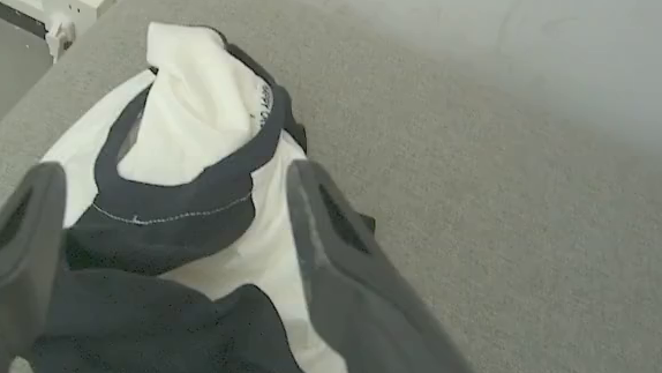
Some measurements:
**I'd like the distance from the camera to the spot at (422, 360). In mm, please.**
68 millimetres or so.

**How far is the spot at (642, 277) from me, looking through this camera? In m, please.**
Depth: 0.403 metres.

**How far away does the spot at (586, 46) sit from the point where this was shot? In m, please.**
About 0.541 metres from the camera.

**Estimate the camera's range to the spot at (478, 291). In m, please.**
Approximately 0.359 metres.

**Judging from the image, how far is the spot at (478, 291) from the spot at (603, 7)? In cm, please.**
Around 28.7 centimetres.

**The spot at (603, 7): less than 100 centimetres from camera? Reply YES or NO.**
YES

